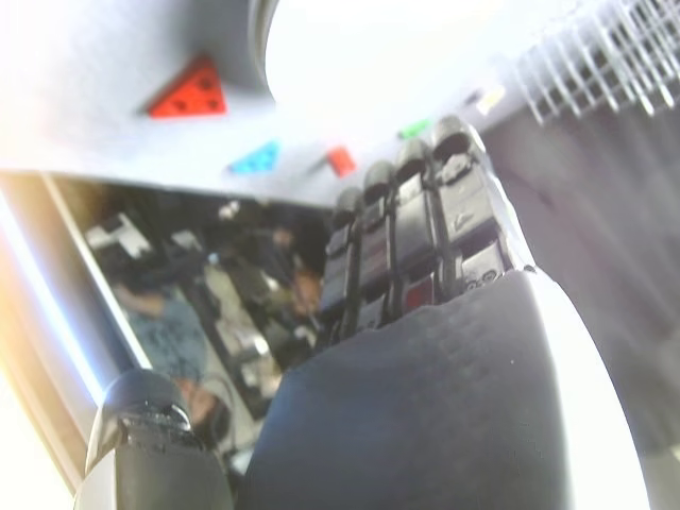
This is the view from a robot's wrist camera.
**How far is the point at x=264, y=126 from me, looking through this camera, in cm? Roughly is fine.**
About 31 cm

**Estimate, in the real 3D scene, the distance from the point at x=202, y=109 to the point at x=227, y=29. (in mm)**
About 58 mm

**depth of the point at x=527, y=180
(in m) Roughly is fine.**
About 0.93 m

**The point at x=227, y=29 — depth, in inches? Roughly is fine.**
About 8 in

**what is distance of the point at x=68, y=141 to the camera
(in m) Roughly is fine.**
About 0.20 m

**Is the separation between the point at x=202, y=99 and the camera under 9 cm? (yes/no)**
No

